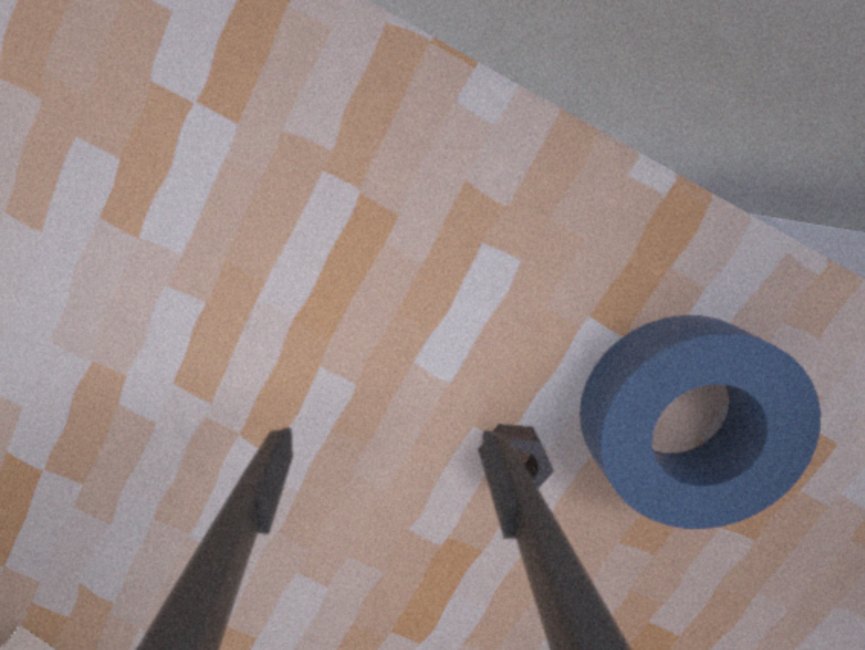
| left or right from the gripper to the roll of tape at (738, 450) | Right. |
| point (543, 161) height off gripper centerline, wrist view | 65 millimeters up. |
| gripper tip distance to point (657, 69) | 378 millimeters. |
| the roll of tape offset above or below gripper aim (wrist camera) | 19 millimeters down. |
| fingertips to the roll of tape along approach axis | 31 millimeters. |
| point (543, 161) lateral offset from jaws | 44 millimeters to the right. |
